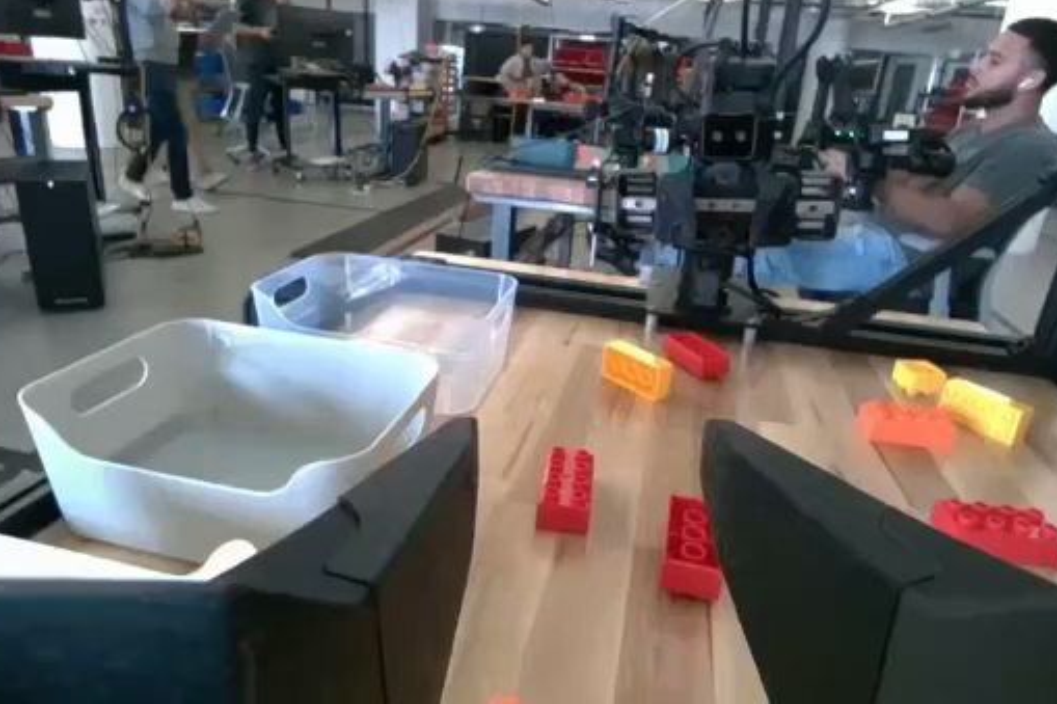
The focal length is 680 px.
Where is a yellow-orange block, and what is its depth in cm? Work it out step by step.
Pixel: (634, 368)
Edges: (603, 355), (669, 385)
Apparent size = sqrt((669 - 603)^2 + (385 - 355)^2) = 72 px
Real size: about 6.7 cm
Depth = focal length * real size / apparent size = 680 * 6.7 / 72 = 63.3 cm
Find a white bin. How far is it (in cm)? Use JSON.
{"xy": [210, 430], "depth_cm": 46.2}
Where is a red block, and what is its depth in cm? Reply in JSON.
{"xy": [565, 489], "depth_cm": 41.0}
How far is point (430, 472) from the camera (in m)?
0.083
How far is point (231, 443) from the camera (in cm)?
45.2
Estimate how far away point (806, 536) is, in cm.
7.6
